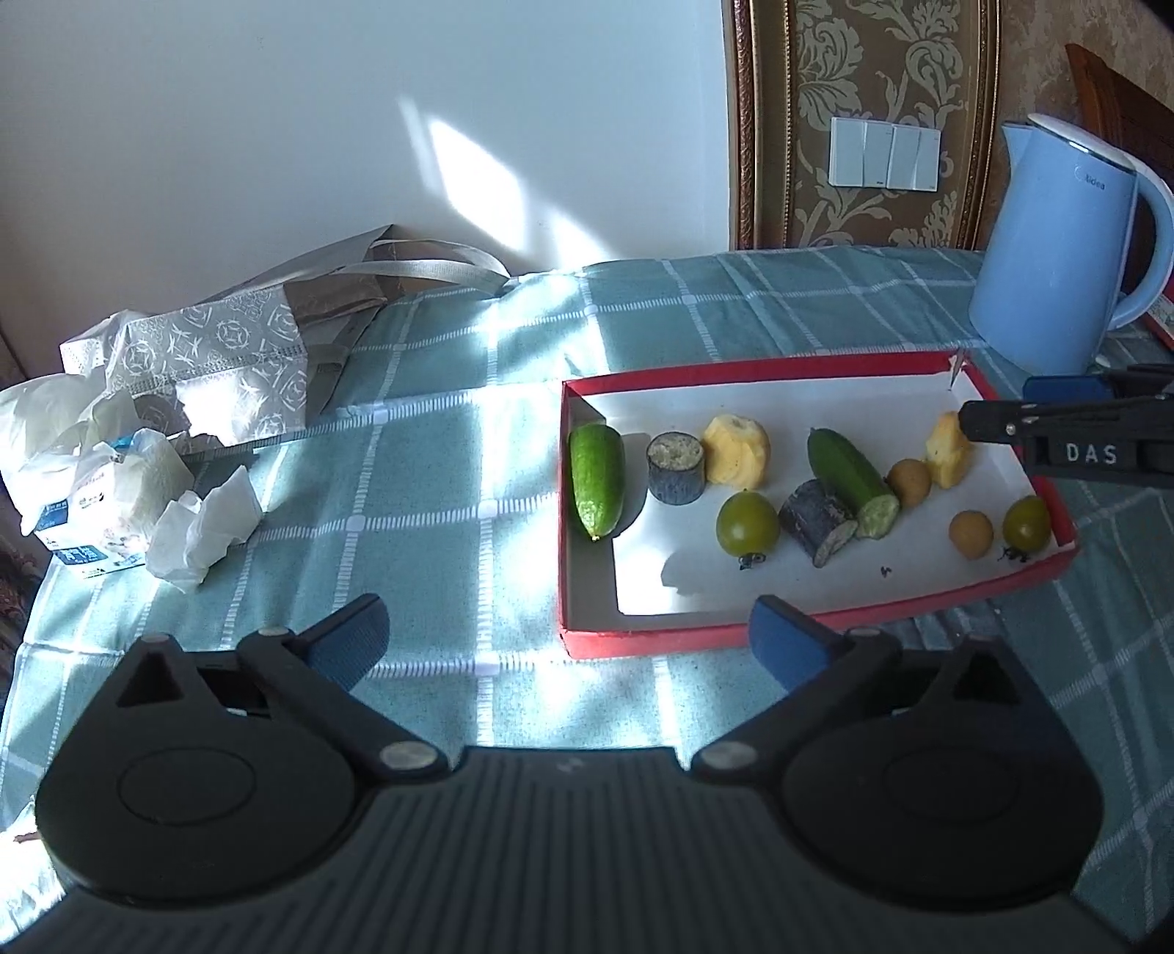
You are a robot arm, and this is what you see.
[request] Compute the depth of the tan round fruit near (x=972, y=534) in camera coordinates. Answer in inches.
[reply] 9.9 inches.
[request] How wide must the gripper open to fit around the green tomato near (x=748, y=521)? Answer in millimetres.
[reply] 35 millimetres.
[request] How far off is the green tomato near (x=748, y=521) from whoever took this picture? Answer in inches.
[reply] 10.7 inches.
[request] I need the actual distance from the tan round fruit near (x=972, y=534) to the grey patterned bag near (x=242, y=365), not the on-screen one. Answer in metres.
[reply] 0.541 metres.
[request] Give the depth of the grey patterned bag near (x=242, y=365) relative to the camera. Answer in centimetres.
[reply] 39.5 centimetres.
